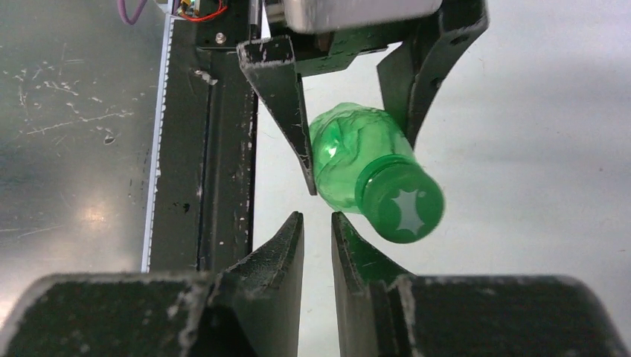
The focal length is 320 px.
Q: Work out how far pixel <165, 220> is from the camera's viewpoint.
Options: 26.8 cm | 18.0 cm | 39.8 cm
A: 39.8 cm
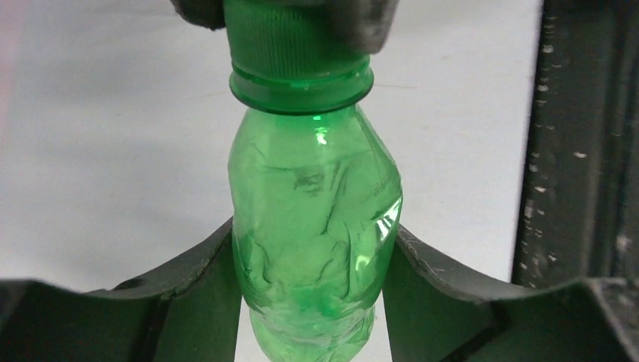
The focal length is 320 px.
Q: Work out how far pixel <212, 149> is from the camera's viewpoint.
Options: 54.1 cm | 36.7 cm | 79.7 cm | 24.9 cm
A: 36.7 cm
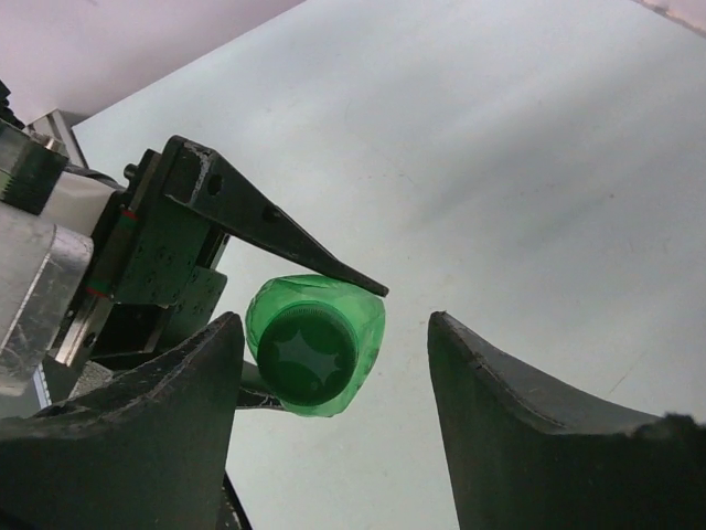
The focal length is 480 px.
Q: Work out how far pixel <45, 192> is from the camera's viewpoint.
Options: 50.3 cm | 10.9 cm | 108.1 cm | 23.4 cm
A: 10.9 cm
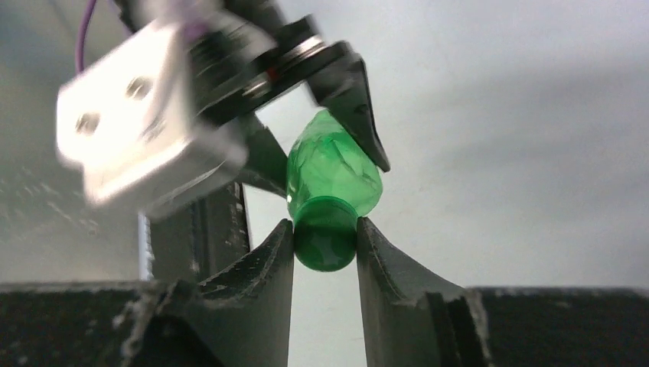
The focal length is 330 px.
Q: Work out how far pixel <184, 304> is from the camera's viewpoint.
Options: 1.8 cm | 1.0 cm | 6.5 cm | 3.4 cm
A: 3.4 cm
